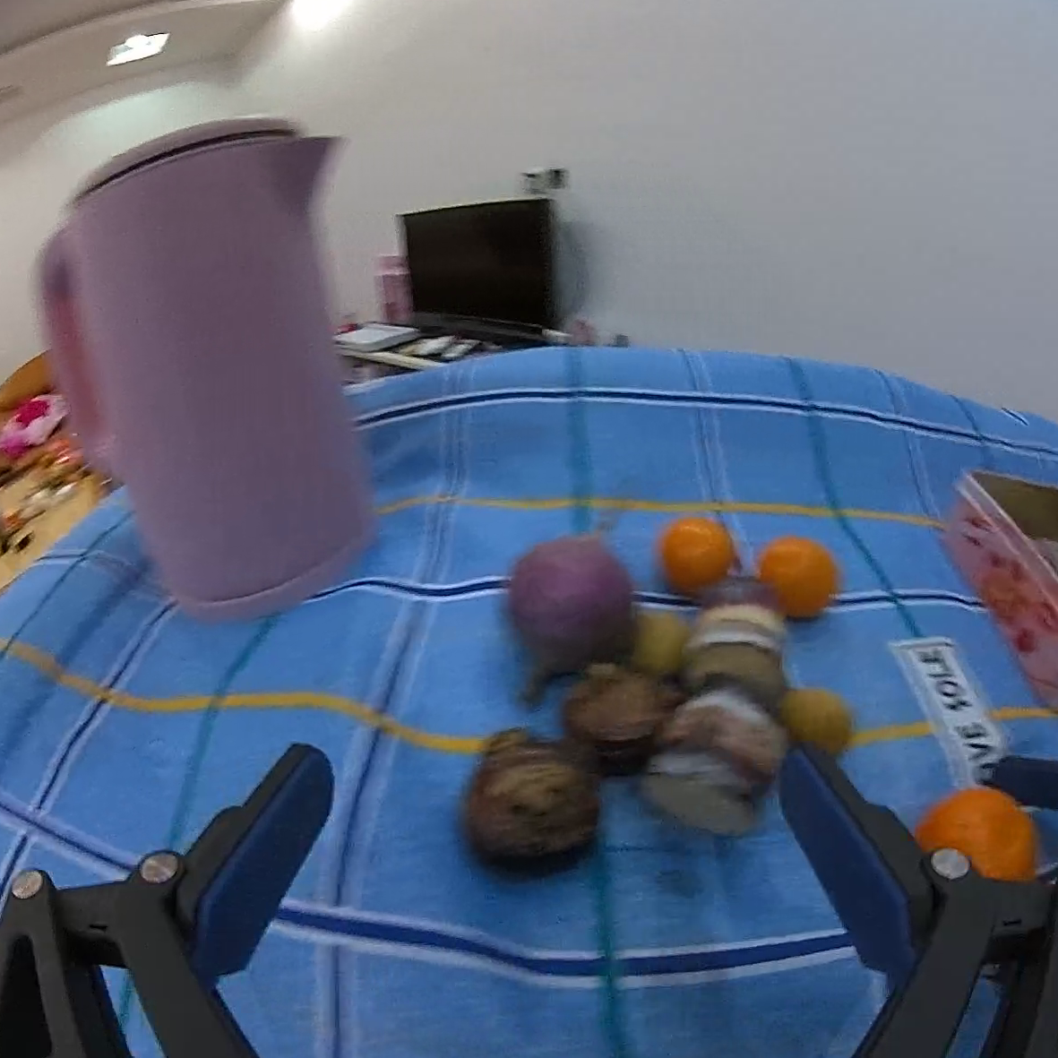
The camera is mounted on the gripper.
[request] In a left-right mirrored copy of the photo, which side of the purple turnip is the tall lilac kettle on, left or right?
(A) right
(B) left
[reply] (A) right
[request] If the photo is flipped horizontally, on which side of the tall lilac kettle would the purple turnip appear: left or right?
(A) left
(B) right
[reply] (A) left
